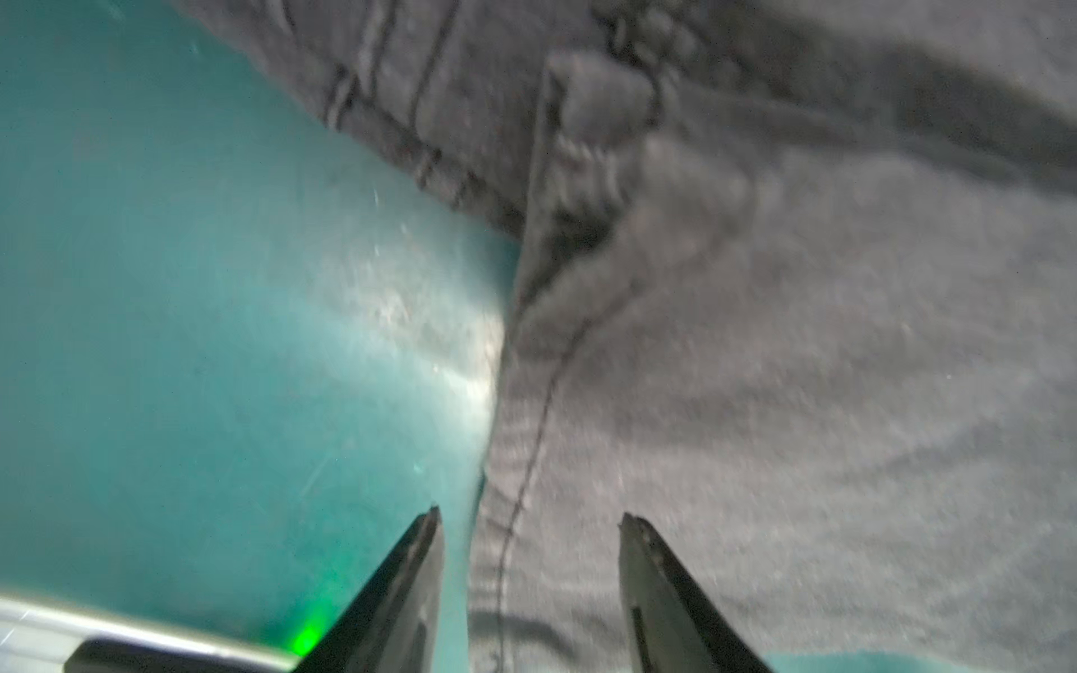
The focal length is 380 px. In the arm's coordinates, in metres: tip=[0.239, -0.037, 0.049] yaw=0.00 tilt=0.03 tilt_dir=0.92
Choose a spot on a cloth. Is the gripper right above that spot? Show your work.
Cloth: pixel (869, 442)
Going straight down, the gripper lands at: (533, 430)
Error right in the image: about 0.101 m
Error up in the image: about 0.008 m (measured in the arm's xy plane; from this camera angle, the point appears below the landing spot)
Image right, in the arm's axes = (cos(yaw), sin(yaw)) = (cos(0.00), sin(0.00)) = (1.000, 0.000)
Image up, in the arm's axes = (-sin(yaw), cos(yaw)) = (0.000, 1.000)
Move = error right * image right + error up * image up = 0.101 * (1.000, 0.000) + 0.008 * (0.000, 1.000) = (0.101, 0.008) m
New position = tip + move = (0.239, -0.037) + (0.101, 0.008) = (0.340, -0.029) m
Length of the move = sqrt(0.101^2 + 0.008^2) = 0.101 m
Lined up (within 0.02 m)? 0.101 >= 0.02, so no
